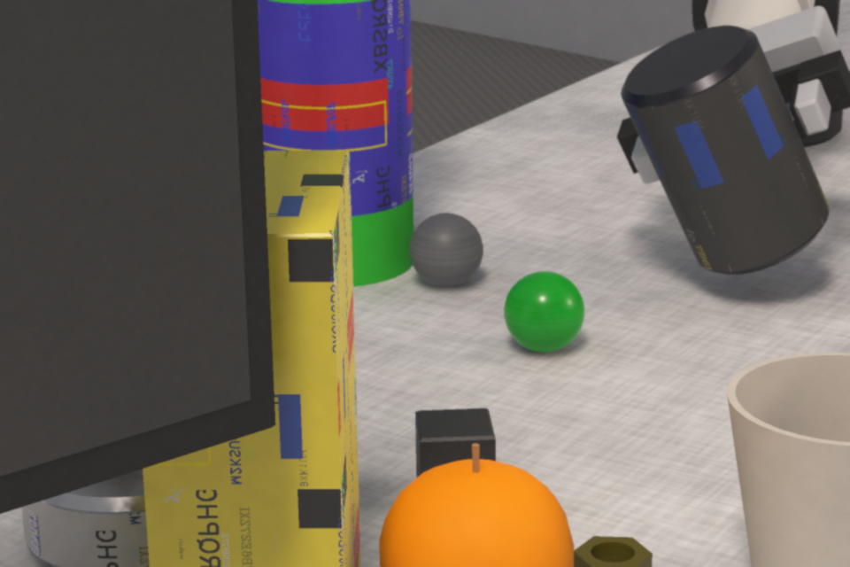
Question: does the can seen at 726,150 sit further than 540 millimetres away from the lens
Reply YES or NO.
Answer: YES.

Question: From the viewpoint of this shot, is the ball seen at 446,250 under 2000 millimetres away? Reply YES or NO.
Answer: YES.

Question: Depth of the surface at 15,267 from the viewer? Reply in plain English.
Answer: Around 532 millimetres.

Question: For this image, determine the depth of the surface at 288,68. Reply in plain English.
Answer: That's 1028 millimetres.

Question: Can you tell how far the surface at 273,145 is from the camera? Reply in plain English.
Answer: 1050 millimetres.

